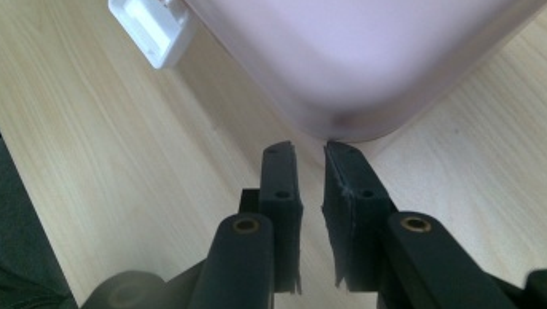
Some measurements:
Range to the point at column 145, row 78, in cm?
26.9 cm

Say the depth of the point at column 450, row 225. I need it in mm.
213 mm

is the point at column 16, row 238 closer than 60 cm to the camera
Yep

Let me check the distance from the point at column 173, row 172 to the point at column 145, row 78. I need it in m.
0.078 m

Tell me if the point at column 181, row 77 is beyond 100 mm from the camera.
Yep

